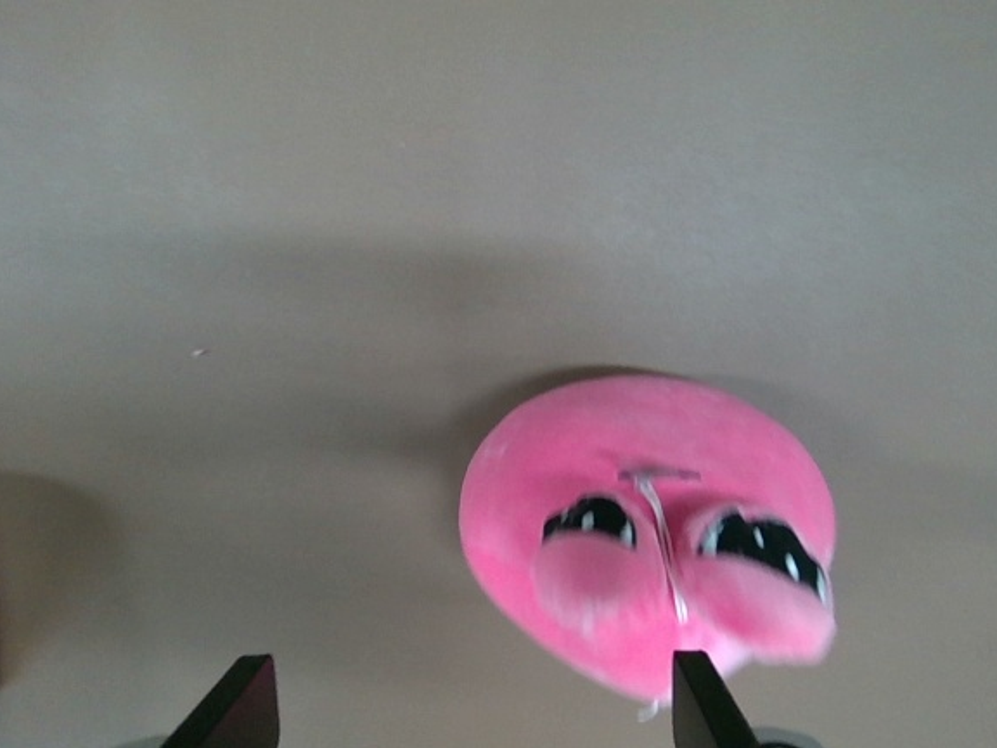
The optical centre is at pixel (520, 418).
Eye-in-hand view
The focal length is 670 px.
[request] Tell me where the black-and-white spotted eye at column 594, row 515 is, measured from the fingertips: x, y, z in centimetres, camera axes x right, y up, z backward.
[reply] (3.8, 2.5, -7.9)
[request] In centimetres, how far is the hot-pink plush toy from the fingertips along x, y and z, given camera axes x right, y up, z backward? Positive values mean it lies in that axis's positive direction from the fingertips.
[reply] (5.8, 2.2, -8.7)
